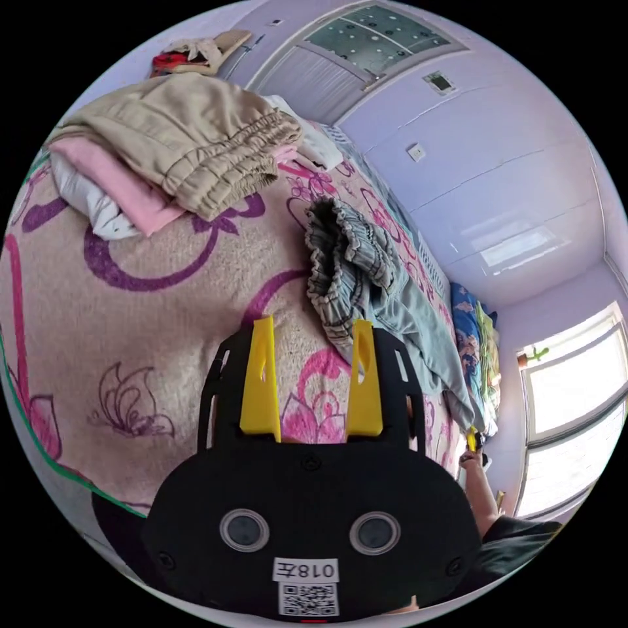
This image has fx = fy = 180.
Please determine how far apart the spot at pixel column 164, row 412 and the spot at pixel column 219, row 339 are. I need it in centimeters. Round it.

Looks like 7 cm.

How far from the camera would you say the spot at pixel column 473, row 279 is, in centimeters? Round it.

Depth: 125 cm.

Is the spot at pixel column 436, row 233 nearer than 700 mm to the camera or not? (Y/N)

N.

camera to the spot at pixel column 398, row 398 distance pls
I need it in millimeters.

The depth is 70 mm.

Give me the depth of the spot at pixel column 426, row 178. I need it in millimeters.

Looks like 911 mm.

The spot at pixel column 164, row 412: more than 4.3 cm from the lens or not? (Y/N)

Y.

